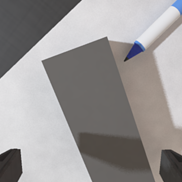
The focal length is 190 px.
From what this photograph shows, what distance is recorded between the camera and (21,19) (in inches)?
6.43

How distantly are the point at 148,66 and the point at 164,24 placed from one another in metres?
0.039

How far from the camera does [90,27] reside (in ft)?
0.549

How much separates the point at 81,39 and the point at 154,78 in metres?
0.076

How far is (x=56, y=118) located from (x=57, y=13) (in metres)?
0.094

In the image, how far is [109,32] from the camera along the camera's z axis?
0.555 ft

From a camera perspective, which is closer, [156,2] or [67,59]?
[67,59]

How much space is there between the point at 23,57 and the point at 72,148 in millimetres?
97

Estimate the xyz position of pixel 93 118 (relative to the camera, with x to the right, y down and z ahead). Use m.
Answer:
(0.002, 0.020, 0.143)

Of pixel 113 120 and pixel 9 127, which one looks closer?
pixel 113 120

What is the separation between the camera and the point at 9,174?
0.094 meters

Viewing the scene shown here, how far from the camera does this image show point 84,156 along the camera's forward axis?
0.149 m

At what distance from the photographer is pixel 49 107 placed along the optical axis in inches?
7.12

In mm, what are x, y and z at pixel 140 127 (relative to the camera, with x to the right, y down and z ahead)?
(49, 36, 190)

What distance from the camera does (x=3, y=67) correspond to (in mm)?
171

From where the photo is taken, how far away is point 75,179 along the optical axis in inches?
7.82

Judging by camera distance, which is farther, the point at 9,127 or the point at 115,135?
the point at 9,127
